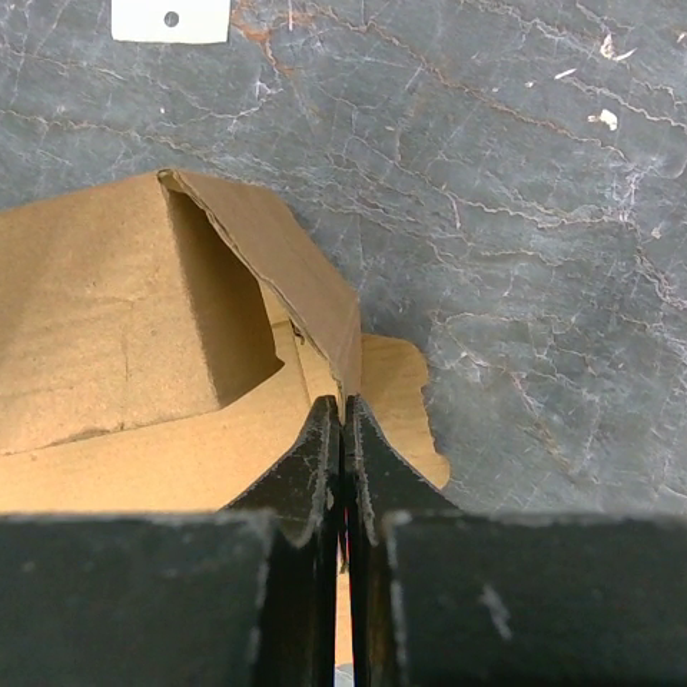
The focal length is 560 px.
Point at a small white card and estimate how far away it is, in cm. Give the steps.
Position in the image: (198, 22)
Edges: (112, 22), (229, 22)
Span in pixels = 229 - 112 = 117 px
Real span ~ 4.5 cm
Distance = focal length * real span / span in pixels = 560 * 4.5 / 117 = 21.5 cm
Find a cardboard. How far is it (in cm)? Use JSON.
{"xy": [118, 347], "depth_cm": 11.4}
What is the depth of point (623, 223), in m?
0.210
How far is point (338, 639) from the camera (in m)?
0.086
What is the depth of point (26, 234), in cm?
11.4
